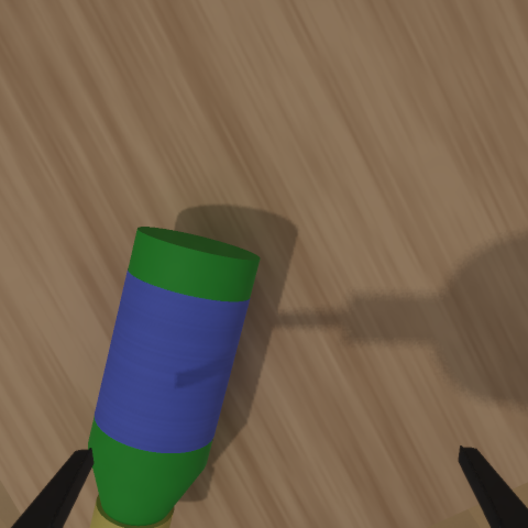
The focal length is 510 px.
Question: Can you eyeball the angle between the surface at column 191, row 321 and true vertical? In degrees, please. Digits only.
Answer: 72

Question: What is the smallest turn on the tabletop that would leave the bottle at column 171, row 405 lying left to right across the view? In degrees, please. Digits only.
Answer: 75

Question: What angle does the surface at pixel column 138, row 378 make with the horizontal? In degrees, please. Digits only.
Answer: 15

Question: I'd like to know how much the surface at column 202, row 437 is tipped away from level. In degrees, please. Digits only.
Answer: 61

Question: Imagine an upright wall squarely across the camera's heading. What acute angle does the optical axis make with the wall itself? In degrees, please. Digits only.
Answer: 7

